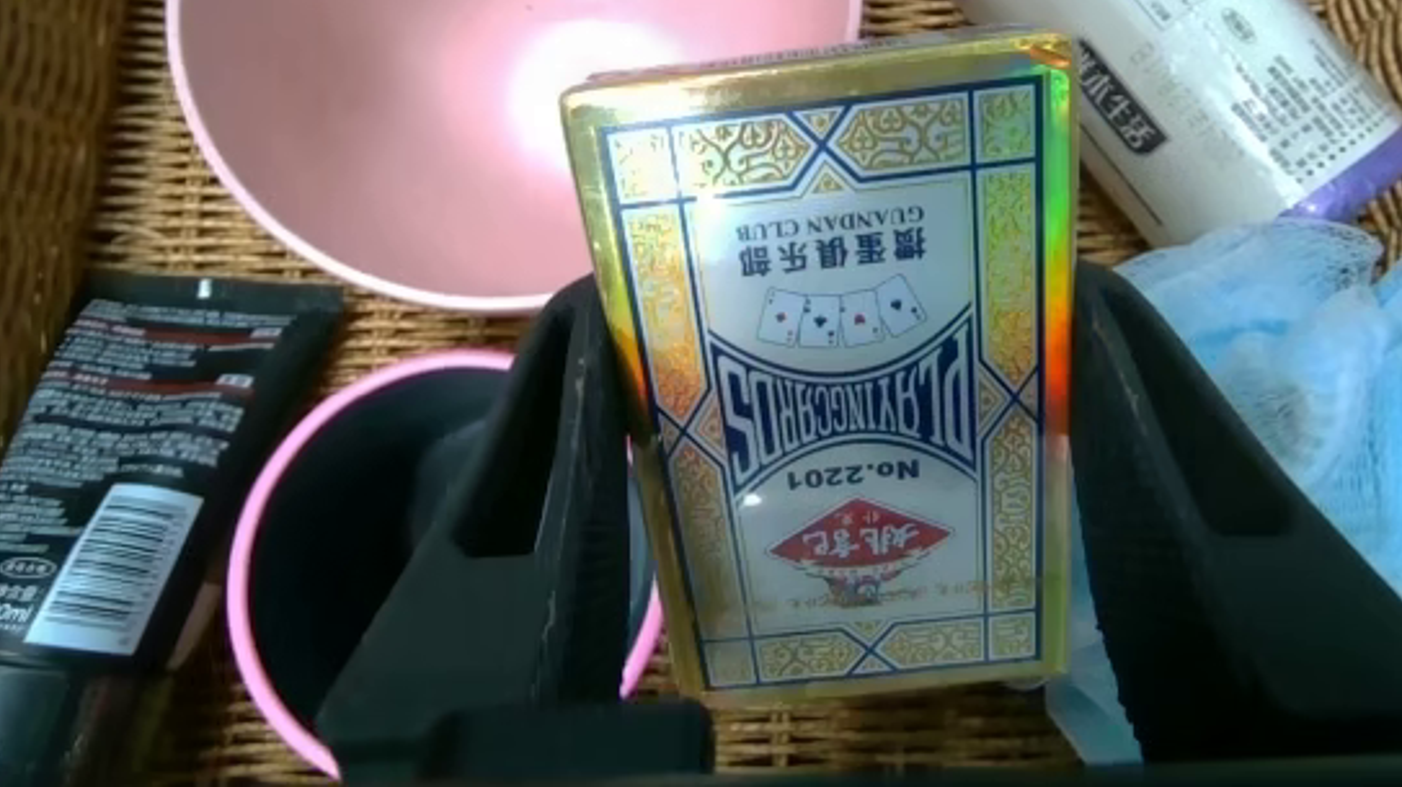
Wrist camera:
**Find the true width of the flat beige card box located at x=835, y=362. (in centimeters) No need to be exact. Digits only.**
6

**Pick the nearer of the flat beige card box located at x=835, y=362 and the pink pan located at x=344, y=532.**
flat beige card box

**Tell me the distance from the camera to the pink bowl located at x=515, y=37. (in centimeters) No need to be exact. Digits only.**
25

